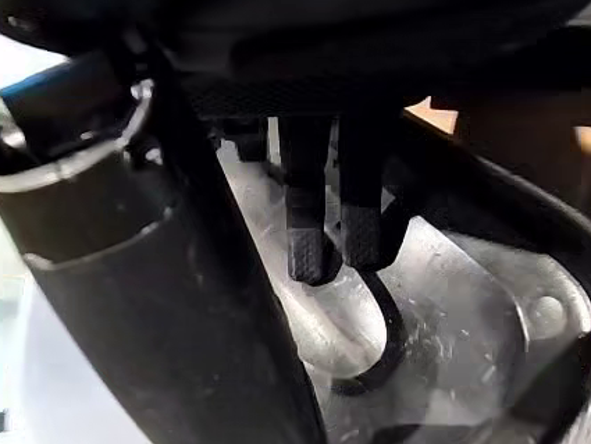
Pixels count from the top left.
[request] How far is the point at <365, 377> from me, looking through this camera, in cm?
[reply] 13.8 cm
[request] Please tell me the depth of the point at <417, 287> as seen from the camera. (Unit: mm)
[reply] 129 mm
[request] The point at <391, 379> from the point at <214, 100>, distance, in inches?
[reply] 4.1 in
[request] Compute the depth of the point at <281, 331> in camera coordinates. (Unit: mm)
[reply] 76 mm
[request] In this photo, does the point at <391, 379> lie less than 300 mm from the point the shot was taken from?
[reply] yes
